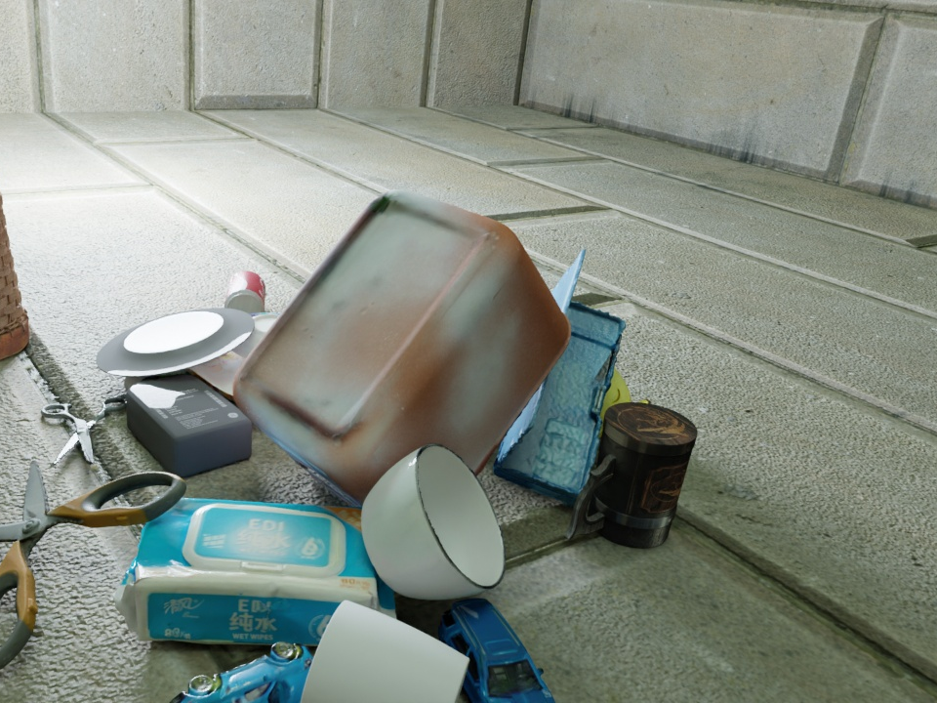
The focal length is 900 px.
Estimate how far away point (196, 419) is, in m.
0.890
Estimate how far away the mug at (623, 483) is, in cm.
80.2
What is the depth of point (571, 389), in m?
0.830
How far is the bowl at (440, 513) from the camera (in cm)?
66.9
